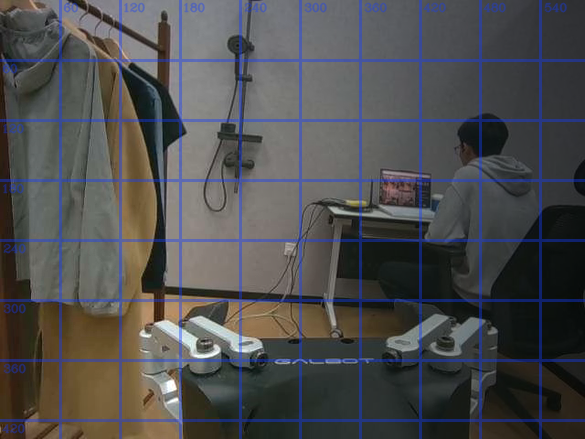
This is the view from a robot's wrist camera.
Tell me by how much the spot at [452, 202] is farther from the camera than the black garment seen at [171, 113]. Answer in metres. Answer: 0.35 metres.
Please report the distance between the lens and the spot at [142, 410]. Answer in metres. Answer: 1.00 metres.
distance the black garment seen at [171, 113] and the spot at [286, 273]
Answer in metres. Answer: 1.53 metres.
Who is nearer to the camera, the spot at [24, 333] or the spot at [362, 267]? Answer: The spot at [24, 333].
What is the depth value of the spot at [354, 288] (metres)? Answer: 2.43 metres.
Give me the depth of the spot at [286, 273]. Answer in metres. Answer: 2.44 metres.
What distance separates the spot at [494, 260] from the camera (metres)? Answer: 1.40 metres.
